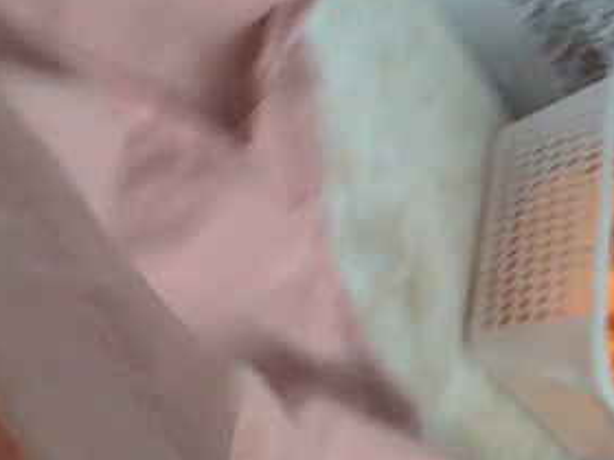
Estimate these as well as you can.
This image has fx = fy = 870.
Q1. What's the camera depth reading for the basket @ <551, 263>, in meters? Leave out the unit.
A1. 0.599

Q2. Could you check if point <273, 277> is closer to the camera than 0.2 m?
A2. No

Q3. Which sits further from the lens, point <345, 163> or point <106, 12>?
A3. point <345, 163>

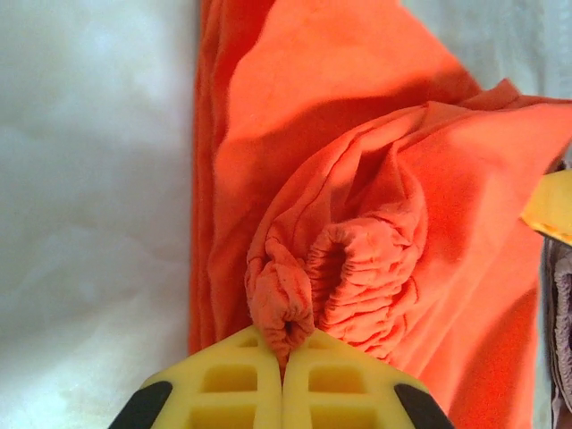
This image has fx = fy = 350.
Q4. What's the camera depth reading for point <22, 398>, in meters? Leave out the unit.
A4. 0.093

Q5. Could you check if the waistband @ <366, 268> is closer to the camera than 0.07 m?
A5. No

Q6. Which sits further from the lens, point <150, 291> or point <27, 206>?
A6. point <150, 291>

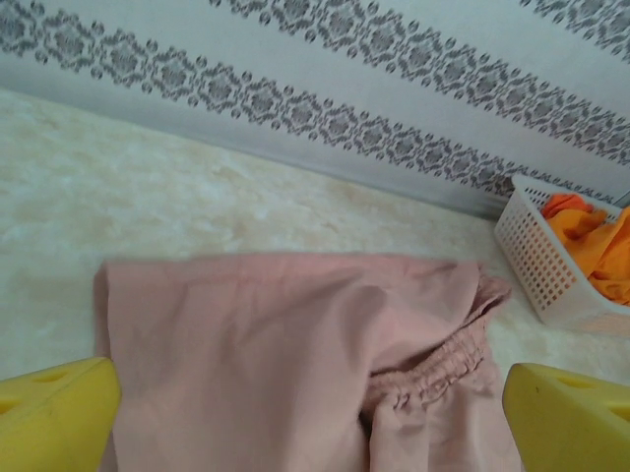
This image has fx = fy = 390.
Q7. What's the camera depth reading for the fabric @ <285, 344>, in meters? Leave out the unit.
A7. 0.339

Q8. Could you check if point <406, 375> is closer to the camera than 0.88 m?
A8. Yes

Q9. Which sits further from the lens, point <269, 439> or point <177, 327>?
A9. point <177, 327>

